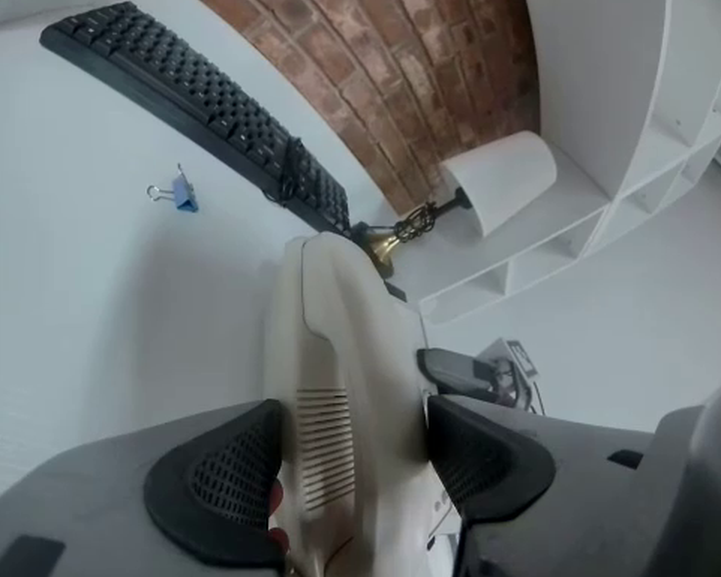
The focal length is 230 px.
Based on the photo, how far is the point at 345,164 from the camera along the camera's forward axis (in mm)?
393

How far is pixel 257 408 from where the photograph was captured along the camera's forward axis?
7.4 centimetres

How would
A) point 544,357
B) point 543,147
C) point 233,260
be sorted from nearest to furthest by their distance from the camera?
point 233,260 → point 543,147 → point 544,357

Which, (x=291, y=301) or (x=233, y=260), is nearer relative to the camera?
(x=291, y=301)

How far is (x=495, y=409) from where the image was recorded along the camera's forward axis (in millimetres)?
66

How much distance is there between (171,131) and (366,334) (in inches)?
9.45

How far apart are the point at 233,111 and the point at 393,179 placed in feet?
1.403

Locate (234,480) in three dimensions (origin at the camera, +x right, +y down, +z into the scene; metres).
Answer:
(-0.038, 0.059, 0.051)

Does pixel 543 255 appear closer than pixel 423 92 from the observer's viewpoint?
No

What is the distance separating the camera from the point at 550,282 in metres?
0.771

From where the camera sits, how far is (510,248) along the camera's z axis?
0.398 meters

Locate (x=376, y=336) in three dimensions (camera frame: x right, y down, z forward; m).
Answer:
(0.006, 0.017, 0.082)

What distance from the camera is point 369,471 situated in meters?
0.065

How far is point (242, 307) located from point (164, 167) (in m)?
0.128

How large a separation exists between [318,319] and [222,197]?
16.6 cm

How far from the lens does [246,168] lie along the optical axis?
0.206 m

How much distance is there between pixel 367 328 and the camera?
8.2cm

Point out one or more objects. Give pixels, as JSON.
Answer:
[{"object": "ribbed handset", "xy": [330, 355]}]
